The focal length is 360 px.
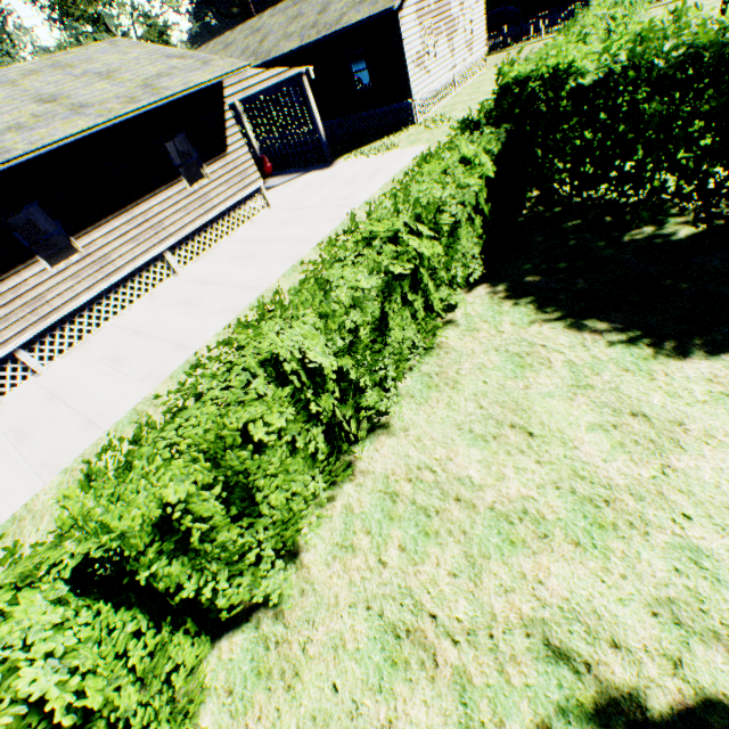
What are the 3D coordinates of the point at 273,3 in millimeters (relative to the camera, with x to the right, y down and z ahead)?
(-19611, -78074, 78938)

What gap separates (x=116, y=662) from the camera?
2.77 meters

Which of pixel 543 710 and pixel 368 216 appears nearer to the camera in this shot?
pixel 543 710

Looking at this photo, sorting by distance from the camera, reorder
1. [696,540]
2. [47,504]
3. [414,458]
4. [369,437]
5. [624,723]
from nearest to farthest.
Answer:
[624,723] → [696,540] → [414,458] → [369,437] → [47,504]

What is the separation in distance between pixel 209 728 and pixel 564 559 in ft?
12.4

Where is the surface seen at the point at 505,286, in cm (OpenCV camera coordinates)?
(268, -148, 693)

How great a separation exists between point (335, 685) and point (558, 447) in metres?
3.44

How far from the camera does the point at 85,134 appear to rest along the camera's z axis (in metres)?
9.15

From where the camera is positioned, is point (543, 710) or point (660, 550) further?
point (660, 550)

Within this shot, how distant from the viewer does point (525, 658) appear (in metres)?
3.16

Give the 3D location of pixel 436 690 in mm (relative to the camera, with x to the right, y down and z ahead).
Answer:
(631, 2849, 3182)

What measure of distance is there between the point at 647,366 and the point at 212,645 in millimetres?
6263

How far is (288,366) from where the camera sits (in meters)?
3.63

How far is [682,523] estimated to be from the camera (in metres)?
3.51

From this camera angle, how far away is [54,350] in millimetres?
11406

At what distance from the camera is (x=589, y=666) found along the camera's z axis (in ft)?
9.87

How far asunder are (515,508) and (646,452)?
5.20 ft

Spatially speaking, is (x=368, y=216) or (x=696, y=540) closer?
(x=696, y=540)

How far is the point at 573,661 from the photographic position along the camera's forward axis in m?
3.06

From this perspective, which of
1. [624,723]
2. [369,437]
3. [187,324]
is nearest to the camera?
[624,723]

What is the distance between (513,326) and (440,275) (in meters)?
1.50

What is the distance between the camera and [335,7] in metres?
17.5

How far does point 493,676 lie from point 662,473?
2656mm
